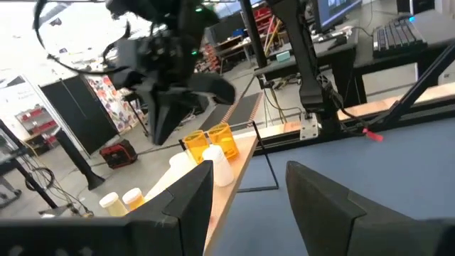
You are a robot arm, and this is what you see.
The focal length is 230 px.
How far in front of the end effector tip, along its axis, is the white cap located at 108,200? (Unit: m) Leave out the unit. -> 0.194
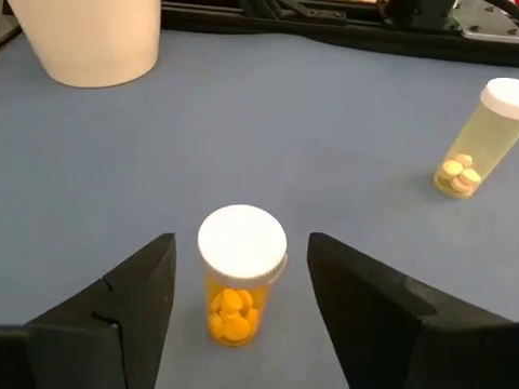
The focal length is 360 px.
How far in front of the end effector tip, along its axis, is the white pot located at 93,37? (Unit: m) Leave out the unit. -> 0.172
